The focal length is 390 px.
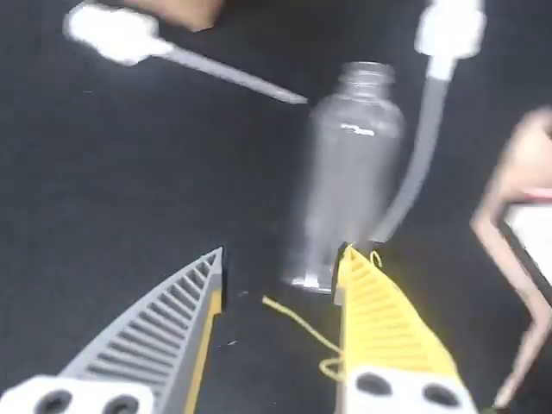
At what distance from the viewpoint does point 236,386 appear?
231mm

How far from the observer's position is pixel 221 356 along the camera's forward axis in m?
0.23

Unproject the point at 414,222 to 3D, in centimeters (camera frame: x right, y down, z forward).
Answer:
(8.3, 1.1, 21.7)

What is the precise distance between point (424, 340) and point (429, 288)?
0.14 meters

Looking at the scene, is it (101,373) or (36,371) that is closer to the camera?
(101,373)

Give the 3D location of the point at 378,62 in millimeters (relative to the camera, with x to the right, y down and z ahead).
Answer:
(65, -79, 225)

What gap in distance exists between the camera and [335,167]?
0.23 m

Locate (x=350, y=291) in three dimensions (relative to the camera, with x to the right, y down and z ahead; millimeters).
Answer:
(24, 25, 110)

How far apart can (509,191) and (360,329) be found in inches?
6.36

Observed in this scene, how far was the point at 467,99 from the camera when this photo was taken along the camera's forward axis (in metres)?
0.22

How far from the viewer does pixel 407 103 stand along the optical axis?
0.22 metres

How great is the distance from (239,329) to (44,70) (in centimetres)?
21.5

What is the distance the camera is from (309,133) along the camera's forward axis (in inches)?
9.01

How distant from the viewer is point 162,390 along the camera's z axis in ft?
0.26

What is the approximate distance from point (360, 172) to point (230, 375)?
0.462ft

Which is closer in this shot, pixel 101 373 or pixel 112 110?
pixel 101 373

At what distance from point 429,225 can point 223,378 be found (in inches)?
5.81

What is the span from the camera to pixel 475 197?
0.21 meters

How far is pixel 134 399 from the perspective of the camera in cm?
7.2

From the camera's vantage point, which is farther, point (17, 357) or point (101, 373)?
point (17, 357)

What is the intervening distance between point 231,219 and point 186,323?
140 mm
